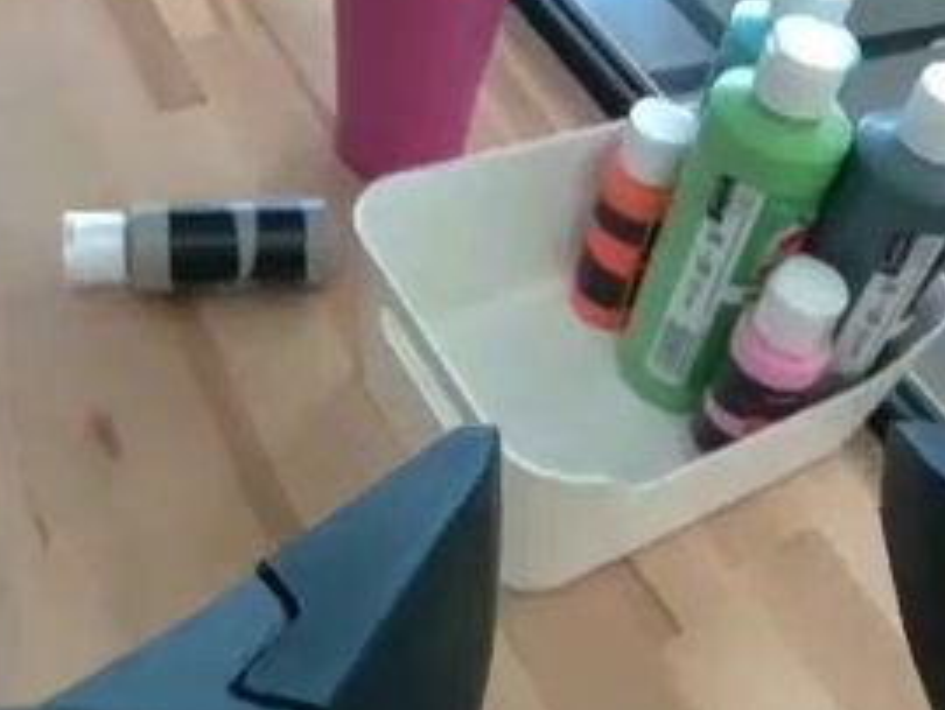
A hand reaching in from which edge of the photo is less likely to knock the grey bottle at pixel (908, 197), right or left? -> left
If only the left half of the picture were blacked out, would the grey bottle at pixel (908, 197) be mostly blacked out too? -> no
